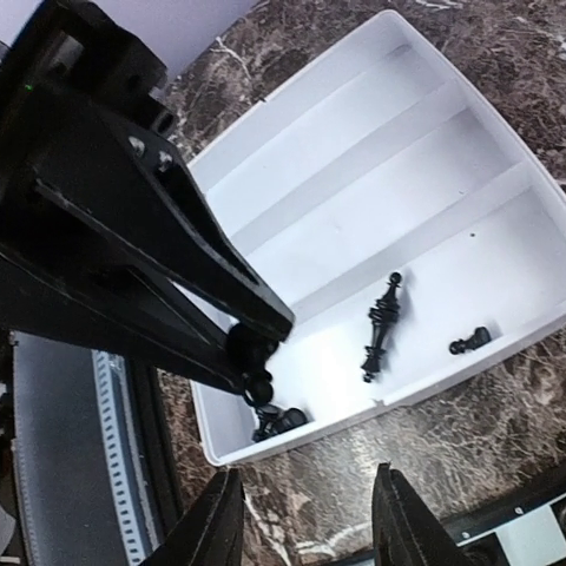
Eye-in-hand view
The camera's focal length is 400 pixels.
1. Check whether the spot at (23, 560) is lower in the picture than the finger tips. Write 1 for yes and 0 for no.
1.
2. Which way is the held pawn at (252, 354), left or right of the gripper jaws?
Left.
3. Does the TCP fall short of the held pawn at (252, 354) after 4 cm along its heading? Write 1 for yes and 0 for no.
0
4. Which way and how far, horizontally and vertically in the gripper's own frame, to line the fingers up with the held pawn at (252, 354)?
Left: 1.5 cm / up: 2.5 cm.
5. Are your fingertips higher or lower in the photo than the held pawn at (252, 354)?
Lower.
